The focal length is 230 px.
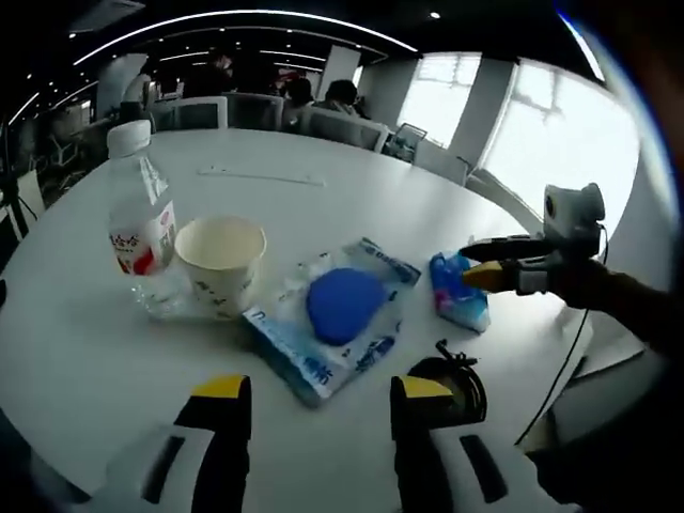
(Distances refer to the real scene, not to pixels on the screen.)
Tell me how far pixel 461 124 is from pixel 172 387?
3.473 metres

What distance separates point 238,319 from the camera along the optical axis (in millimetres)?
211

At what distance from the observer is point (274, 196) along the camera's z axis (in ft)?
1.332

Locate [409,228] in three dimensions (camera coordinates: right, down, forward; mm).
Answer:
(156, -87, 430)

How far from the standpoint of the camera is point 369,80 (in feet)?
12.709

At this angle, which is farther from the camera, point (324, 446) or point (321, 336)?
point (321, 336)

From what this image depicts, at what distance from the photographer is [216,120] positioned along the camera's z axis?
2.660 feet

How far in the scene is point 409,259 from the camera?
35.4cm

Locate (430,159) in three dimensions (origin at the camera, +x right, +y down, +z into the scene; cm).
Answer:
(62.0, -70.5, 120.6)

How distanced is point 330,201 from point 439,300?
0.277m

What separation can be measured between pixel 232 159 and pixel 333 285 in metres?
0.493

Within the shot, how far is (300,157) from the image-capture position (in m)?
0.606

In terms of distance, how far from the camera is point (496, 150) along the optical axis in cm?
186.3

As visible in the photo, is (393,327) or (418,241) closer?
(393,327)

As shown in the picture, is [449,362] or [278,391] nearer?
[278,391]

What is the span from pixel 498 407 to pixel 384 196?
1.610 ft

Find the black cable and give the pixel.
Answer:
(453, 379)

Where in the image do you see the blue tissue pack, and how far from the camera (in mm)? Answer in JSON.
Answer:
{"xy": [461, 294], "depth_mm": 286}

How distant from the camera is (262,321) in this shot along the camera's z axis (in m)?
0.201
